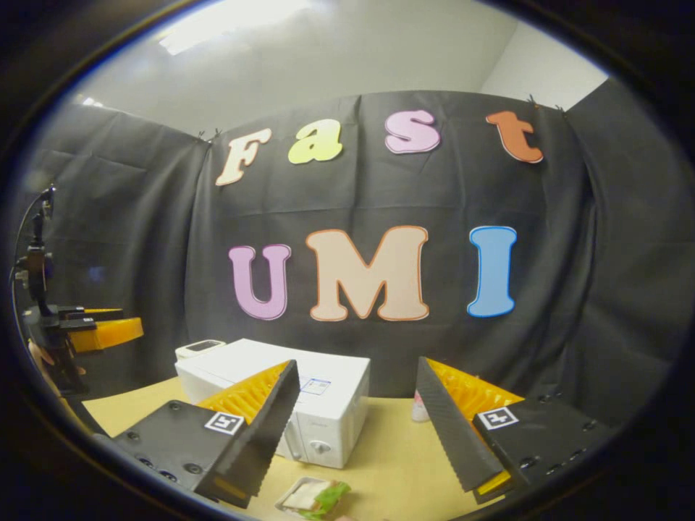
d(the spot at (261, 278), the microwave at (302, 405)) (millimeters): 534
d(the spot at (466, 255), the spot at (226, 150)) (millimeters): 1135
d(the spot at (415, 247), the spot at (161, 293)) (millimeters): 1019
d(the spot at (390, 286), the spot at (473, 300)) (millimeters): 246
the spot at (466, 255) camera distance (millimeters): 591
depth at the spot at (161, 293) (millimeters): 754
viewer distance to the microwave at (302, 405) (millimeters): 322
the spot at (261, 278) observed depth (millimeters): 762
